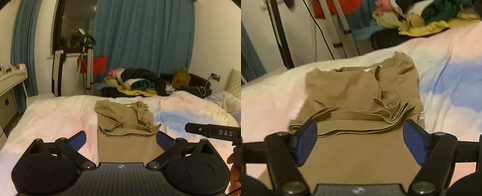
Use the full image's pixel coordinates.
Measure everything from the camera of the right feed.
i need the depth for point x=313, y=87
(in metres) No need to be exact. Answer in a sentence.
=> Point x=313, y=87 has a depth from the camera of 0.49 metres.
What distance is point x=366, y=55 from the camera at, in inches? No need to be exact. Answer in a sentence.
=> From where the picture was taken, point x=366, y=55 is about 26 inches away.
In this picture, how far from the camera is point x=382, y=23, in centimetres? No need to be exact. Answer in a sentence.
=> Measured from the camera, point x=382, y=23 is 132 centimetres away.
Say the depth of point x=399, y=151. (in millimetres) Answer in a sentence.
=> Along the camera's viewing axis, point x=399, y=151 is 336 millimetres out.
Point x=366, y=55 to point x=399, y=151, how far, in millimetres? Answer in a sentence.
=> A straight line from point x=366, y=55 to point x=399, y=151 would be 391 millimetres long.
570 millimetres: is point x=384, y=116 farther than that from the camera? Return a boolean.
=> False
